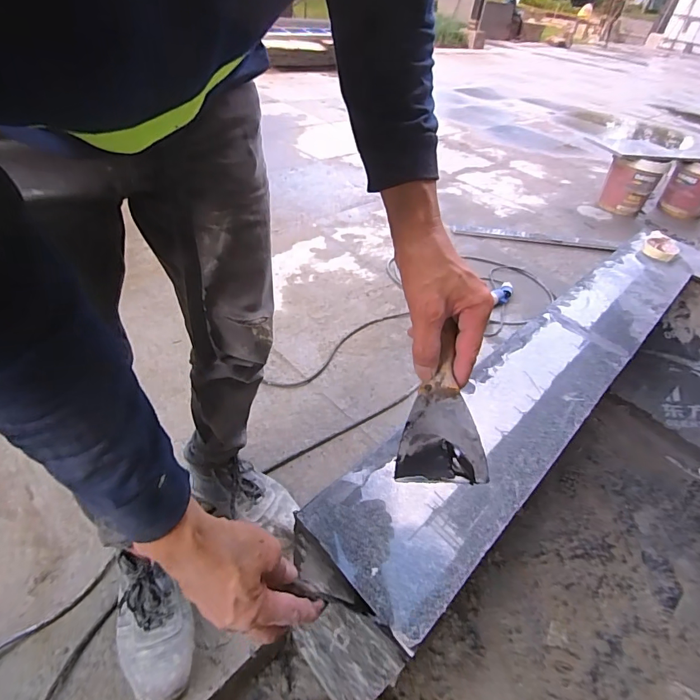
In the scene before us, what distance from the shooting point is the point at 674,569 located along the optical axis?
1087 mm

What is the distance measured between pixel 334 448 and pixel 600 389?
0.619 meters

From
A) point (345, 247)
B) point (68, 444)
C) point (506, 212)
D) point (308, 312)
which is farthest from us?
point (506, 212)

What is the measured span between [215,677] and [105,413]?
661 mm

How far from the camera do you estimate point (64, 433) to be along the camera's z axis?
0.266 meters

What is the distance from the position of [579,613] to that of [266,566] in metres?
0.962

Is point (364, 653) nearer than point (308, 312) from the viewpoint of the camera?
Yes

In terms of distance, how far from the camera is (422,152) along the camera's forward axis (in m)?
0.335

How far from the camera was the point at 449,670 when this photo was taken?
864 millimetres

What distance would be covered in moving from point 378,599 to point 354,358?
0.883 metres

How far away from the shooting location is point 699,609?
3.364ft

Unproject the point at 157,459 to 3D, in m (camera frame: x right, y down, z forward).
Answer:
(-0.142, 0.080, 0.315)

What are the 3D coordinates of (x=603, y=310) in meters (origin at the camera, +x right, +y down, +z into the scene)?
(0.561, -0.090, 0.881)

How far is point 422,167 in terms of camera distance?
0.338 meters

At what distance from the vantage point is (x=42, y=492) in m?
0.916

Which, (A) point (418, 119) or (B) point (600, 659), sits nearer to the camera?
(A) point (418, 119)

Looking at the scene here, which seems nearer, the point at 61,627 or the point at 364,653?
the point at 364,653

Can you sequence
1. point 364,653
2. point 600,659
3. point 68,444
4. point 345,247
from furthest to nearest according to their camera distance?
point 345,247
point 600,659
point 364,653
point 68,444

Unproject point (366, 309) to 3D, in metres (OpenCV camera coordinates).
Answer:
(0.064, -0.156, 1.512)

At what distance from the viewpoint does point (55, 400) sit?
25.8cm

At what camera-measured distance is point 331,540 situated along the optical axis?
0.474 m

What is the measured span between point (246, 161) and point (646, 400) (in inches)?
57.69

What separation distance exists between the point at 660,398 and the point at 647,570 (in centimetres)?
53.8
